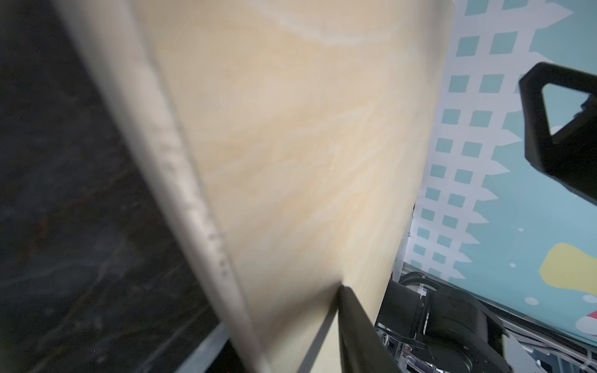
Query: How much up or down, in gripper terms, separates the jaws' aim from the pale plywood board at (x=303, y=86)?
a) down 8 cm
b) up 8 cm
Result: b) up 8 cm
